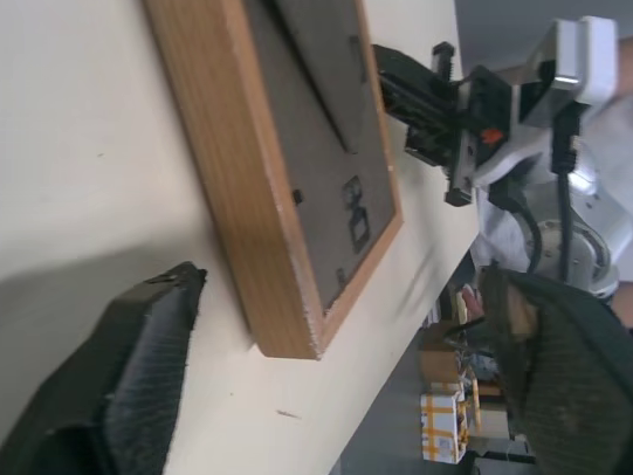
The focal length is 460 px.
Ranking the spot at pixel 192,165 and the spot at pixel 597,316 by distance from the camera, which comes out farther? the spot at pixel 192,165
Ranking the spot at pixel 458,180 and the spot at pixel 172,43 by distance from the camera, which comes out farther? the spot at pixel 458,180
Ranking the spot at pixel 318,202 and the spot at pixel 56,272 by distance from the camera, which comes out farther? the spot at pixel 318,202
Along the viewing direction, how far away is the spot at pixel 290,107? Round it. 5 inches
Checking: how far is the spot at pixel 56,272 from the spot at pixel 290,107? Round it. 3 inches
